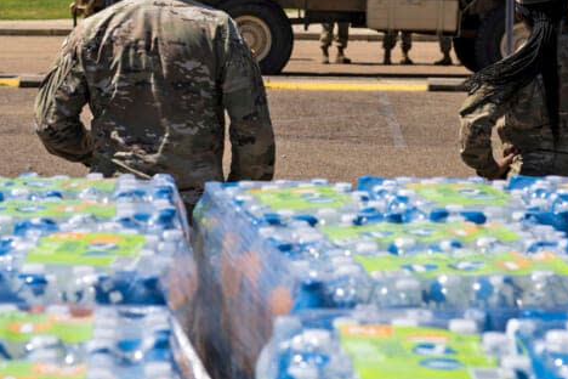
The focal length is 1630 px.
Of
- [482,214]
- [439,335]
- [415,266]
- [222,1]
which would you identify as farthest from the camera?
[222,1]

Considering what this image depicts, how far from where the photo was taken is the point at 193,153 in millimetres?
5477

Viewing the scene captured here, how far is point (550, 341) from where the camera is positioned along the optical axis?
2462 mm

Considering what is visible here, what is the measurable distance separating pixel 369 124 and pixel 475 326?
1379 cm

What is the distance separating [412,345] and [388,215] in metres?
1.17

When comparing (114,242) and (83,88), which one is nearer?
(114,242)

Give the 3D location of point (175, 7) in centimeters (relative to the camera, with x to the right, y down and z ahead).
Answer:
(-36, -61, 544)

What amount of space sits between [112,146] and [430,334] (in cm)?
314

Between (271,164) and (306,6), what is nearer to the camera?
(271,164)

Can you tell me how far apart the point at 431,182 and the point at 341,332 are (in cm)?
174

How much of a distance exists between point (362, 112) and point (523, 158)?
442 inches

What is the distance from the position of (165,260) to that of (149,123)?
2.47 m

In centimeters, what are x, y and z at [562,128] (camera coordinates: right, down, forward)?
(99, -22, 593)

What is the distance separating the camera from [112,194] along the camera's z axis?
388cm

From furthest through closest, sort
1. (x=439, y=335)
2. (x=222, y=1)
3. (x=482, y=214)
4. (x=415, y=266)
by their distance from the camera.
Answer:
(x=222, y=1) > (x=482, y=214) > (x=415, y=266) > (x=439, y=335)

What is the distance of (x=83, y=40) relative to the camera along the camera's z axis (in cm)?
543

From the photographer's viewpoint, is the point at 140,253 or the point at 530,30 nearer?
the point at 140,253

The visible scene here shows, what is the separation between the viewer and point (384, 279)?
2864 mm

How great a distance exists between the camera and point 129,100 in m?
5.44

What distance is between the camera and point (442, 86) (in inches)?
762

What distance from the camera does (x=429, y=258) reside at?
302cm

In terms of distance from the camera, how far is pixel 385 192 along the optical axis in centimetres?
398

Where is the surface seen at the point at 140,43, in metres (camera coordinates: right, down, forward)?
(-0.48, -0.49, 5.40)
